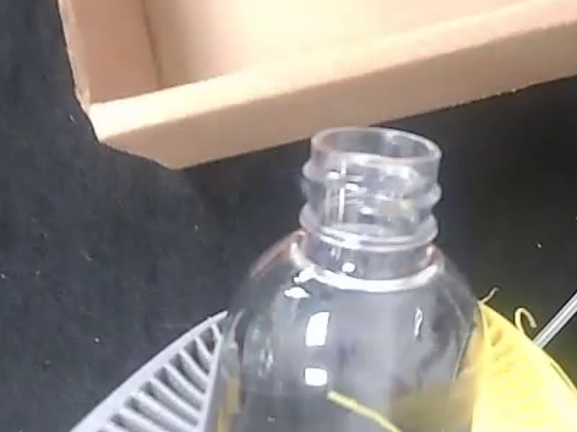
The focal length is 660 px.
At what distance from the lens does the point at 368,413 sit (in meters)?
0.098

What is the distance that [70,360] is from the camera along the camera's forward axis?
0.202m

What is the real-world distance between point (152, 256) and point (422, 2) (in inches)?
4.36

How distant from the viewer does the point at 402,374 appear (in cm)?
10.0

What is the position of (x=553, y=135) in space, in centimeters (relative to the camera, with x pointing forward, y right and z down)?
(18.6, 7.6, -2.3)

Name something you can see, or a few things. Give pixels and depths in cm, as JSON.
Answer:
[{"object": "uncapped bottle", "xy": [355, 393], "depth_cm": 9.9}]

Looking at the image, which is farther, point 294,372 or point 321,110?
point 321,110

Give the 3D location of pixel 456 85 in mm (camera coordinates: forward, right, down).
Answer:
(165, 43, -33)

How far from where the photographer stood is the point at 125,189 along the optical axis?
0.672 feet

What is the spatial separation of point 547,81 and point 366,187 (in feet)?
0.362

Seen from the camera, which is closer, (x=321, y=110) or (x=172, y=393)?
(x=172, y=393)

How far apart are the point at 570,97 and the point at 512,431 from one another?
0.406ft

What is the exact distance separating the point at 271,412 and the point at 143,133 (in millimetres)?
75

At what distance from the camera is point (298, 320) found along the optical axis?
104 millimetres

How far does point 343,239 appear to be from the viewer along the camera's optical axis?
10.4cm

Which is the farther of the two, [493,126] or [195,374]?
[493,126]

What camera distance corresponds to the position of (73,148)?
0.209m

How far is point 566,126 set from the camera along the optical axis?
0.185 meters
